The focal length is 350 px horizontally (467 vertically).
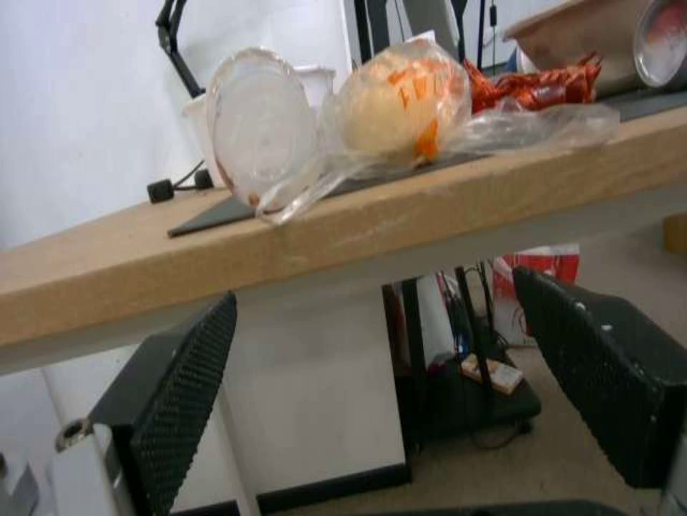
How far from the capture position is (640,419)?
7.0 cm

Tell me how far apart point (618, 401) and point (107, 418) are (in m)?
0.110

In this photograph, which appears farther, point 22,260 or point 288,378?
point 288,378

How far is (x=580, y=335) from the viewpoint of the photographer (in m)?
0.086

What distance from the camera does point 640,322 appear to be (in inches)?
3.14

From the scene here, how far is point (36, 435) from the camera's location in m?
0.854

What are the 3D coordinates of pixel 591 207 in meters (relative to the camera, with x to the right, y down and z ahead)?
(0.117, -0.021, 0.167)

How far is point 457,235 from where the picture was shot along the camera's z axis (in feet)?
0.568

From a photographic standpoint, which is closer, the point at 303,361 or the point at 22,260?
the point at 22,260

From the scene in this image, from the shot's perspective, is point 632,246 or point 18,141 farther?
point 632,246

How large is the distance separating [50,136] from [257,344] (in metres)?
0.596

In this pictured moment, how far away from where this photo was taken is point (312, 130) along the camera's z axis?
0.621 ft

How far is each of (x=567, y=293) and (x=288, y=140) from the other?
0.141 m

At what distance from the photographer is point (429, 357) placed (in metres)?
1.140

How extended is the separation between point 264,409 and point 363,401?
0.265m

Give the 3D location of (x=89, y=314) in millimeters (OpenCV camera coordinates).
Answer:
(-132, 19, 177)

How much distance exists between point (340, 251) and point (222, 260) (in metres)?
0.058

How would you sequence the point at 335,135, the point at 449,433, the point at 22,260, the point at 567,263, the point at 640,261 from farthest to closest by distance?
the point at 640,261 > the point at 567,263 > the point at 449,433 > the point at 22,260 > the point at 335,135

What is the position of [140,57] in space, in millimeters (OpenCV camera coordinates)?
(-453, -343, 758)

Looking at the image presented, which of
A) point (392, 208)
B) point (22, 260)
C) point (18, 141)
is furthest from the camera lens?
point (18, 141)

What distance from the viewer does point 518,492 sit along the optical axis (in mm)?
895

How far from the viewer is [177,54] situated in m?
0.677

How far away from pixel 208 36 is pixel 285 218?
0.728 meters
